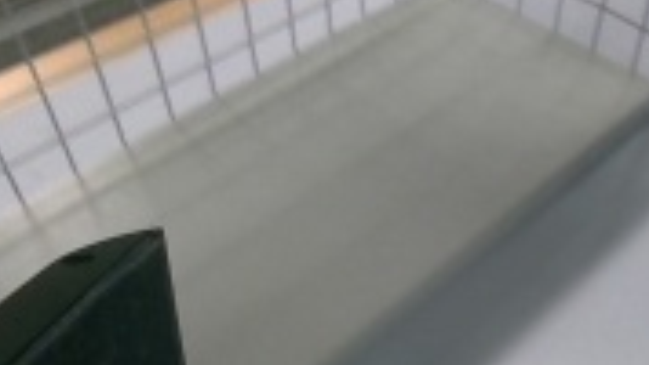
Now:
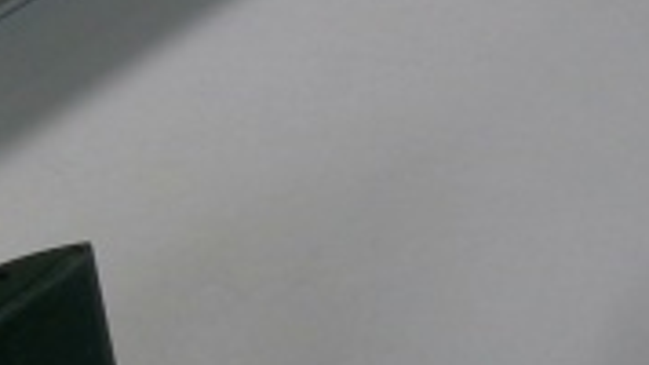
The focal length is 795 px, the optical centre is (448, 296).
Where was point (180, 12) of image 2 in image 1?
out of view
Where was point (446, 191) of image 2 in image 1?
out of view
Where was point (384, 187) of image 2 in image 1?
out of view
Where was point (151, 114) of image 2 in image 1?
out of view
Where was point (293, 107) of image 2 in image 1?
out of view
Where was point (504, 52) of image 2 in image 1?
out of view
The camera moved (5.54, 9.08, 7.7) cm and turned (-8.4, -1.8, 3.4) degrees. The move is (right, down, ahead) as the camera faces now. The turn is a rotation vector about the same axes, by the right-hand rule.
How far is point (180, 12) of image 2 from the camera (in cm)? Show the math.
In image 1: out of view, so can't triangulate
Depth by eye ≈ 20.7 cm
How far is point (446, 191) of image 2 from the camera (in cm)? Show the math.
In image 1: out of view, so can't triangulate
Depth by eye ≈ 17.6 cm
